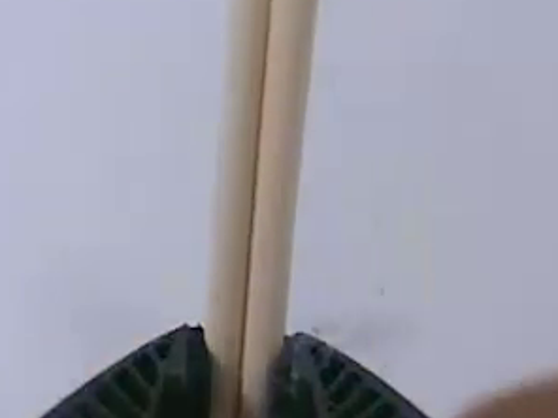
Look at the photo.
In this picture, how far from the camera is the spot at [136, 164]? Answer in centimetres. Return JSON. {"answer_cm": 37.9}
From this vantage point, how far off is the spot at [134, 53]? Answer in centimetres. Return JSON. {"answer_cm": 36.5}
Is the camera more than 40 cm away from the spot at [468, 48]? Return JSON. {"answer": false}
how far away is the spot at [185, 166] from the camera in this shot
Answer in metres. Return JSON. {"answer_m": 0.369}
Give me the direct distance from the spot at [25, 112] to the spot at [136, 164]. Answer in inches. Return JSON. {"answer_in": 2.4}
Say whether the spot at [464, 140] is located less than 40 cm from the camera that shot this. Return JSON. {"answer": true}
